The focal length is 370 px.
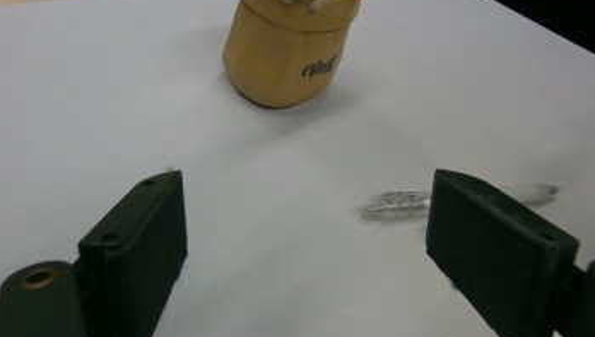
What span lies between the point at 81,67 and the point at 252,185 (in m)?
0.149

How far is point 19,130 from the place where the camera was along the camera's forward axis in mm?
198

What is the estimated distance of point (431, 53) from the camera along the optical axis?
37.1 centimetres

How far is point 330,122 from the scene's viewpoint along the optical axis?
0.265m

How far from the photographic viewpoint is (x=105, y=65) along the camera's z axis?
0.252 m

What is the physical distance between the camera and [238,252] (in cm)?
18.1

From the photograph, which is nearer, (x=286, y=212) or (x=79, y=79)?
(x=286, y=212)

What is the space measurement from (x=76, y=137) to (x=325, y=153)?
0.490 feet

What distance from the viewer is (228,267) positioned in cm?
17.4

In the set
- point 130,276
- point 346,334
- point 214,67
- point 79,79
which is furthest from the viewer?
point 214,67

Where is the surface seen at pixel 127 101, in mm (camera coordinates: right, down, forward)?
(-110, -43, 234)

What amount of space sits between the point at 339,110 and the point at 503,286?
0.689 feet

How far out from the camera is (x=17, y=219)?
165 mm

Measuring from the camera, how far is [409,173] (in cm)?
24.7

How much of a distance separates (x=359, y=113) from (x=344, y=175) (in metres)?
0.067

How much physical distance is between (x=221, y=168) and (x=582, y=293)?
0.176 m

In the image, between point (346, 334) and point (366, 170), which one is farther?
point (366, 170)

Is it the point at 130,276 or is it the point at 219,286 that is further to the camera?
the point at 219,286

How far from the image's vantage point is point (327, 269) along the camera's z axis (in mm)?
186

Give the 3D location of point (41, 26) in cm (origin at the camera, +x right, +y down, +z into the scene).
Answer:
(-19.2, -10.6, 26.6)

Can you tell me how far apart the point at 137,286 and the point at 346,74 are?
27.3 centimetres

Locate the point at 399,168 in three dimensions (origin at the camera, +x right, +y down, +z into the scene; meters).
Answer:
(0.067, 0.000, 0.248)

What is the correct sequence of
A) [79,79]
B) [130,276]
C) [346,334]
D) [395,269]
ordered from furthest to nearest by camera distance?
[79,79]
[395,269]
[346,334]
[130,276]
